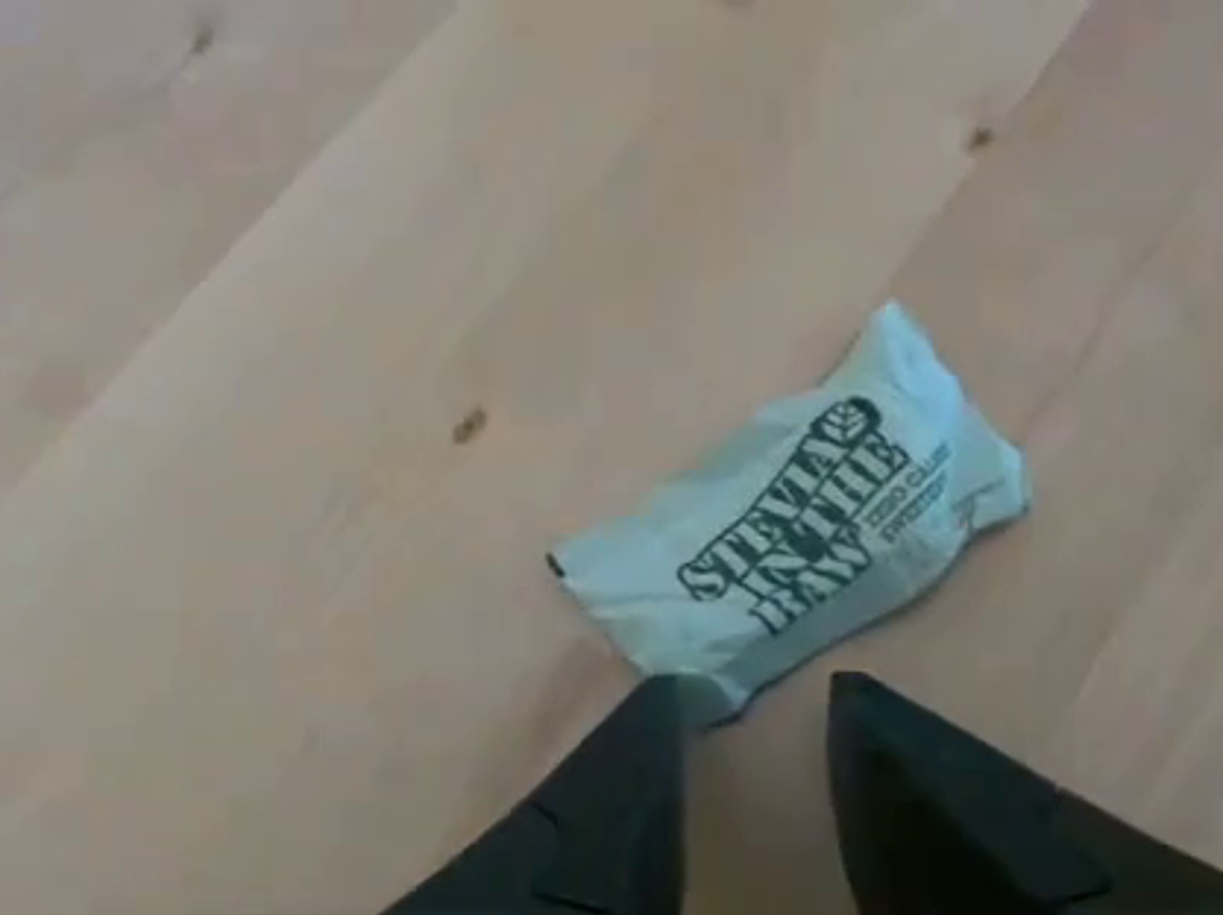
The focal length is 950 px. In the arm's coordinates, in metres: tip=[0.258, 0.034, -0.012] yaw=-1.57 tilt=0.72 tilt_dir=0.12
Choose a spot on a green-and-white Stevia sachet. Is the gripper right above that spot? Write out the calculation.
Green-and-white Stevia sachet: pixel (810, 529)
Where the gripper would land: (746, 707)
Error right in the picture ≈ 0.009 m
Error up in the picture ≈ 0.021 m
Picture right, in the arm's axes = (cos(yaw), sin(yaw)) = (cos(-1.57), sin(-1.57)) = (0.001, -1.000)
Picture up, in the arm's axes = (-sin(yaw), cos(yaw)) = (1.000, 0.001)
Move = error right * picture right + error up * picture up = 0.009 * (0.001, -1.000) + 0.021 * (1.000, 0.001) = (0.021, -0.009) m
Target = tip + move = (0.258, 0.034) + (0.021, -0.009) = (0.279, 0.025) m
Length of the move = sqrt(0.021^2 + (-0.009)^2) = 0.023 m
Lined up (within 0.02 m)? 0.023 >= 0.02, so no
